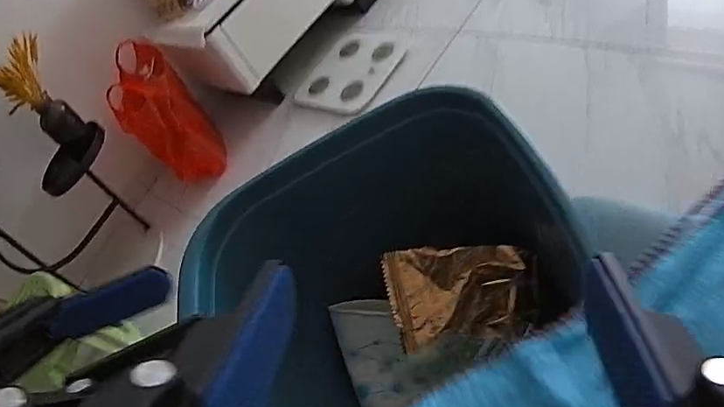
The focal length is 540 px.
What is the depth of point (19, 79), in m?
0.989
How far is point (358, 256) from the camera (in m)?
0.313
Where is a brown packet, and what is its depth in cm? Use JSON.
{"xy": [472, 292], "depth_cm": 28.0}
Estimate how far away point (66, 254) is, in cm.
127.7
